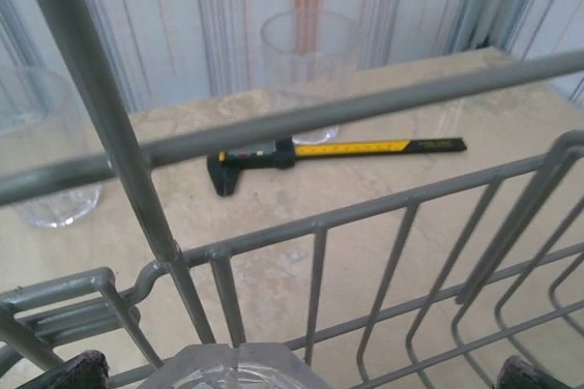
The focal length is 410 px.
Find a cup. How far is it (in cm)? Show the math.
Location: (315, 69)
Edge pixels: (265, 64), (359, 48)
Size in pixels = √((359 − 265)² + (64 − 48)²) = 95 px
Real size ≈ 7.9 cm
Distance from the camera = focal length × real size ÷ size in pixels = 410 × 7.9 ÷ 95 = 34.1 cm
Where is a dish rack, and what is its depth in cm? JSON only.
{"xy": [32, 338], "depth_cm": 10.6}
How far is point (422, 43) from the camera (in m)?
0.536
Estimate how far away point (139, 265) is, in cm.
28.7
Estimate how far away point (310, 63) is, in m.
0.327
